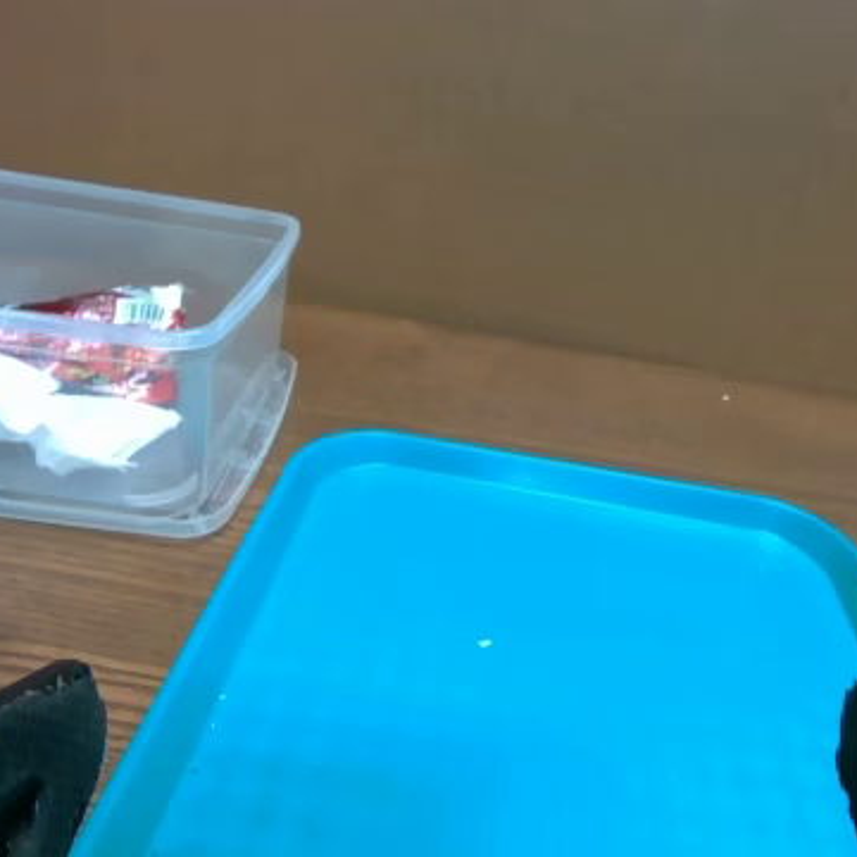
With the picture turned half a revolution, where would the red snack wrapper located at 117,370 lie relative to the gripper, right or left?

Right

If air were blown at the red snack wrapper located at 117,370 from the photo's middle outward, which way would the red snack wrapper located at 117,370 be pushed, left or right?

Left

